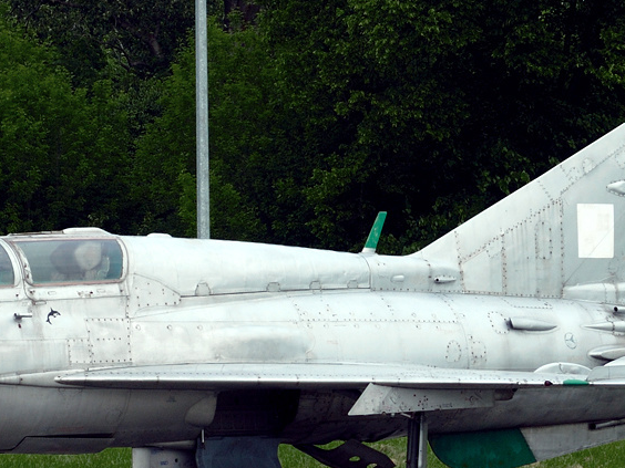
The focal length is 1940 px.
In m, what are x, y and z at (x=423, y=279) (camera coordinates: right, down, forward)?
(1.02, 0.42, 18.03)

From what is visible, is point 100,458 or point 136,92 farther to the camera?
point 136,92

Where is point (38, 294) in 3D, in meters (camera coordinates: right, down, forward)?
(-2.21, 0.49, 15.61)

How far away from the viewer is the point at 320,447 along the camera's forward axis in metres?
18.6

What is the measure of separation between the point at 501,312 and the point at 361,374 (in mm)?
2422

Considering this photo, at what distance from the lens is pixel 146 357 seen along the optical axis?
15.9m

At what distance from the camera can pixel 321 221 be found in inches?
1901

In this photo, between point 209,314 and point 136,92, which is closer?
point 209,314

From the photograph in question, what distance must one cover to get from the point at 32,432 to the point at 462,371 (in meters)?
3.75

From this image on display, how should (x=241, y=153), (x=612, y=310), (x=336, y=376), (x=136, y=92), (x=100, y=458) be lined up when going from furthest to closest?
(x=136, y=92)
(x=241, y=153)
(x=100, y=458)
(x=612, y=310)
(x=336, y=376)

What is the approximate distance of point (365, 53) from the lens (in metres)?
45.3

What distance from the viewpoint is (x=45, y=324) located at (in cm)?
1549

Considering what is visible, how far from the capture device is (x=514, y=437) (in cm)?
1765

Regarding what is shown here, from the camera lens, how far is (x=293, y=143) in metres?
52.6

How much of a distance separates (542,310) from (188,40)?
4176 cm

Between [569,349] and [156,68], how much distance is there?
154 ft

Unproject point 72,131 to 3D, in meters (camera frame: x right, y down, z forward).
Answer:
(-7.32, -3.15, 59.23)

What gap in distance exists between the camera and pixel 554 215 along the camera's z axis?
18.8m

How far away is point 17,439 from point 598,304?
6.07 m

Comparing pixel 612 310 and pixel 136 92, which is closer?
pixel 612 310

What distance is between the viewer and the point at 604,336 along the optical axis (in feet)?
60.1

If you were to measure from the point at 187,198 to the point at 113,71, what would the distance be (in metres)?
13.7

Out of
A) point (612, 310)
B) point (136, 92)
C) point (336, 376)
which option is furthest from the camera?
point (136, 92)
